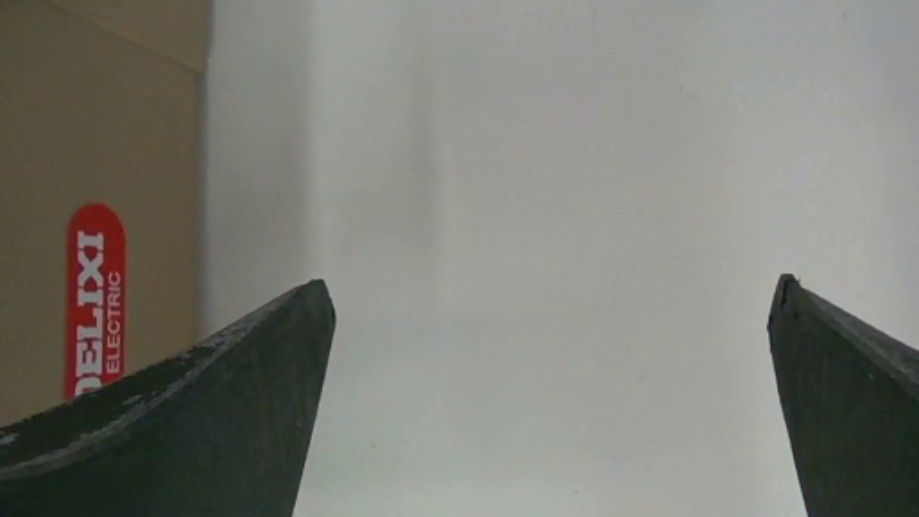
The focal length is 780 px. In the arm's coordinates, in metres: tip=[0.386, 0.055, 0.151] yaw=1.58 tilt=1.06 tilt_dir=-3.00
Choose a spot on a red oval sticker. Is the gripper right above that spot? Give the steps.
Red oval sticker: at (95, 233)
Going straight down, the gripper lands at: (637, 317)
Error right in the picture ≈ -0.174 m
Error up in the picture ≈ 0.028 m
Picture right, in the arm's axes = (cos(yaw), sin(yaw)) = (cos(1.58), sin(1.58)) = (-0.009, 1.000)
Picture up, in the arm's axes = (-sin(yaw), cos(yaw)) = (-1.000, -0.009)
Move = error right × picture right + error up × picture up = -0.174 × (-0.009, 1.000) + 0.028 × (-1.000, -0.009) = (-0.026, -0.174) m
New position = tip + move = (0.386, 0.055) + (-0.026, -0.174) = (0.360, -0.119) m
Length of the move = √((-0.026)² + (-0.174)²) = 0.176 m
Lined up (within 0.02 m)? 0.176 ≥ 0.02, so no
